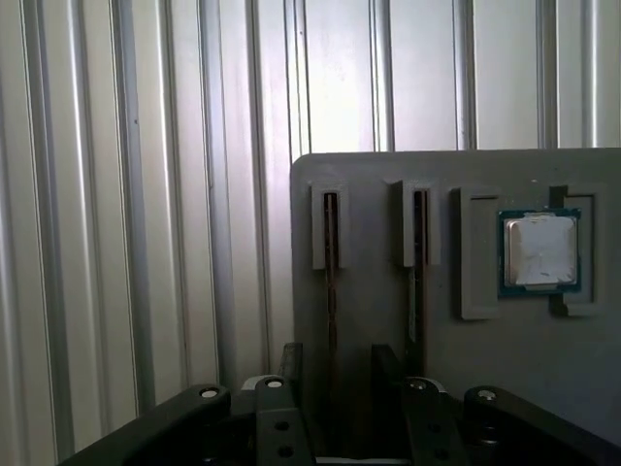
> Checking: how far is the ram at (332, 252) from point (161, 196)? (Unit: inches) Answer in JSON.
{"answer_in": 3.3}
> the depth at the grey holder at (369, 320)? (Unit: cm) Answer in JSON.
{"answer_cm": 17.3}
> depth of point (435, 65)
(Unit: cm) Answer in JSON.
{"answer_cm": 17.6}
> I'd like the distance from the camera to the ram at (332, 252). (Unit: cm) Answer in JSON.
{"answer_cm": 15.9}
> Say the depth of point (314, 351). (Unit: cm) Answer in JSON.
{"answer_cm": 17.3}
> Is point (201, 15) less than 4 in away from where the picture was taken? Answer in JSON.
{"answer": false}
